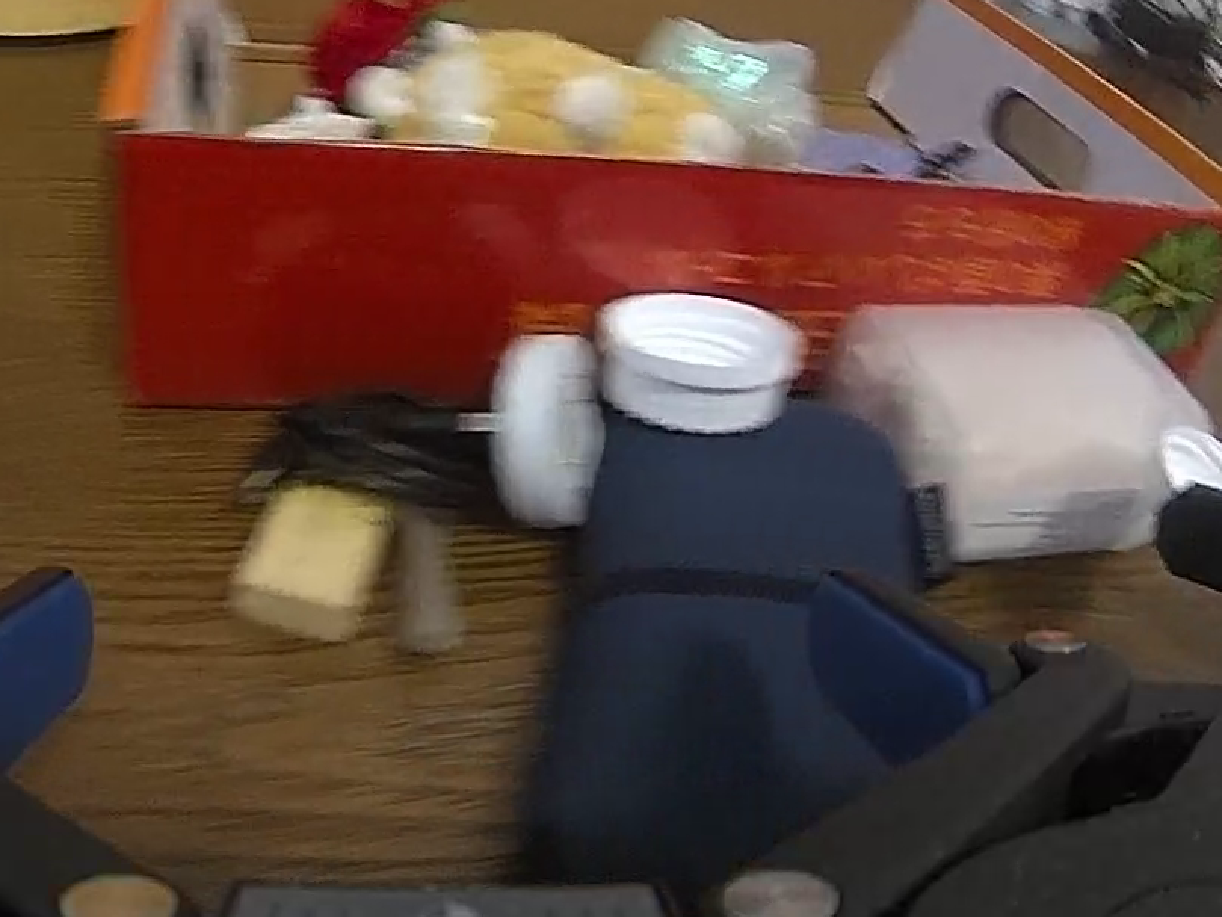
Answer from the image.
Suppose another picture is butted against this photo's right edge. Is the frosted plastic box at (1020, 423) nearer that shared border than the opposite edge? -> Yes
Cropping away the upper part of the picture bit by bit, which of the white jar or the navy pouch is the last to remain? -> The navy pouch
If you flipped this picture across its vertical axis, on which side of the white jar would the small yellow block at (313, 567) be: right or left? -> Right
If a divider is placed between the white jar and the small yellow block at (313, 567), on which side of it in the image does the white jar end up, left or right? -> Right
